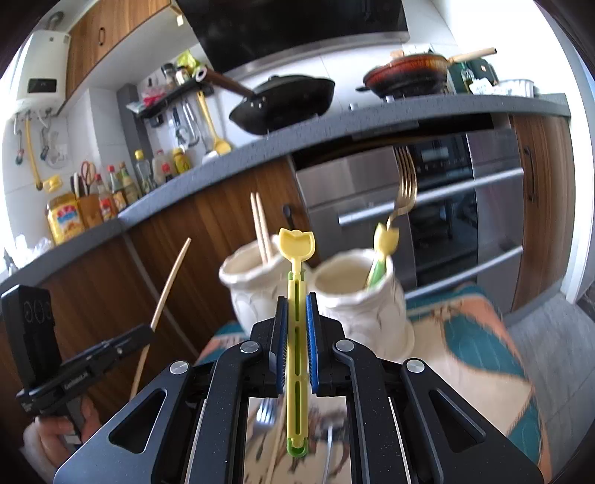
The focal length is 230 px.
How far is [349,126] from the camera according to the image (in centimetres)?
35.6

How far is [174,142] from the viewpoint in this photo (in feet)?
2.967

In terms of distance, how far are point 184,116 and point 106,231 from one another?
703mm

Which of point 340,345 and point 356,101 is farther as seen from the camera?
point 356,101

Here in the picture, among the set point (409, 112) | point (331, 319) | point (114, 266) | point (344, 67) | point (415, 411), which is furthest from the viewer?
point (344, 67)

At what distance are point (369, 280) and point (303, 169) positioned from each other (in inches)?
11.36

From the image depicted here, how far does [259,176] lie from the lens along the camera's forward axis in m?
0.427

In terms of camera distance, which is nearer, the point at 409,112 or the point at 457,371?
the point at 457,371

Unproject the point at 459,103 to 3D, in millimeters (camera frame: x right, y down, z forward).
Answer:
(329, -290, 309)

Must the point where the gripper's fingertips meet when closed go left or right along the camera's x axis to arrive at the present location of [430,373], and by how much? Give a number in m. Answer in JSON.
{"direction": "right", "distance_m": 0.044}

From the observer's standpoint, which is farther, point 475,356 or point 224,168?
point 224,168

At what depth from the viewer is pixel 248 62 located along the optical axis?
724mm

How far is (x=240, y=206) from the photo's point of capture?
0.452m

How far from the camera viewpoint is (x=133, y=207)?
0.434m

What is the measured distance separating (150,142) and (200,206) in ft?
2.786

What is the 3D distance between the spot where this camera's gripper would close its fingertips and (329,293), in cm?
9.7

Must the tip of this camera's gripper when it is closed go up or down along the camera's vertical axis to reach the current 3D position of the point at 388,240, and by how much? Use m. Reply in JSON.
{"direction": "up", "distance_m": 0.041}

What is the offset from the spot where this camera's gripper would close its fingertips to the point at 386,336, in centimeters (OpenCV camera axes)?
(7.7, 4.3, 5.1)

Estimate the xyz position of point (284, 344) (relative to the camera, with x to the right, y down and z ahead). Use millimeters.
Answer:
(-5, 40, 87)

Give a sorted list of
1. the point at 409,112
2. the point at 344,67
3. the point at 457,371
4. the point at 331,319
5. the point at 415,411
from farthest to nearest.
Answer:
the point at 344,67, the point at 409,112, the point at 457,371, the point at 331,319, the point at 415,411

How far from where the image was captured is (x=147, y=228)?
1.586ft

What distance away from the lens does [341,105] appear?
0.837 m

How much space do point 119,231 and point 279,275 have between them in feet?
1.649

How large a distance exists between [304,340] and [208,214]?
1.377ft

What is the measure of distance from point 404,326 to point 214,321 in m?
0.519

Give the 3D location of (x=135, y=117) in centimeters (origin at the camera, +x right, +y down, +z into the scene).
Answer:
(-81.3, -64.1, 79.5)

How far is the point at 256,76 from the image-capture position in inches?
31.71
